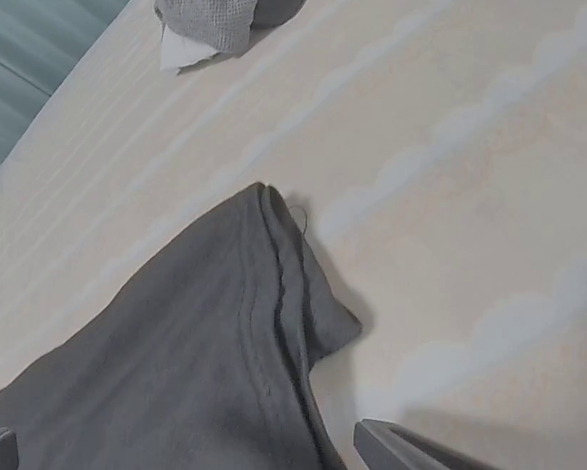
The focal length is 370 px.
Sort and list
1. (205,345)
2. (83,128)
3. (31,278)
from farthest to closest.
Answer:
(83,128)
(31,278)
(205,345)

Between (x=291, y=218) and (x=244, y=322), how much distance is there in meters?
0.049

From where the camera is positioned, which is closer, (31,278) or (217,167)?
(217,167)

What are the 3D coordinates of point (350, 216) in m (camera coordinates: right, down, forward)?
(0.024, -0.008, 0.163)

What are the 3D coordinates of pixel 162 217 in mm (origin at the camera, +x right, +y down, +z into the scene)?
(-89, -12, 244)

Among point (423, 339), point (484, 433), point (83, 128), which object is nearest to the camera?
point (484, 433)

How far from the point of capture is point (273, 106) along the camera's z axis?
23.1 cm

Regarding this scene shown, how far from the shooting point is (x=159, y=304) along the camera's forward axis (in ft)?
0.565

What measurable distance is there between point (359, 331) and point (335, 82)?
142mm

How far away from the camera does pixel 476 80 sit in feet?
0.512

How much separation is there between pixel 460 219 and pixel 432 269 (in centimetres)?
2.1

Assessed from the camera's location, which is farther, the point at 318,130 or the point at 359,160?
the point at 318,130

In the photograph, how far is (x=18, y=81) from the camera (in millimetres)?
1223

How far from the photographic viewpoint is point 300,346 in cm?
12.9

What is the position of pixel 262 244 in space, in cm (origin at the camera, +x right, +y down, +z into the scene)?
(-1.3, 0.4, 15.6)

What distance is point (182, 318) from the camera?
0.539ft

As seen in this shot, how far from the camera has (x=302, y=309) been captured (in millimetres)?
136

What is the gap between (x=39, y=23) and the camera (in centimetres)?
110.7

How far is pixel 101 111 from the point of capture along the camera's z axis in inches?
19.14

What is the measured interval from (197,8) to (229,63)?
53mm

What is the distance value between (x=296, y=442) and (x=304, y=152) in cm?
13.8

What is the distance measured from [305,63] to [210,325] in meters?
0.174

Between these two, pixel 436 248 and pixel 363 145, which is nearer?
pixel 436 248
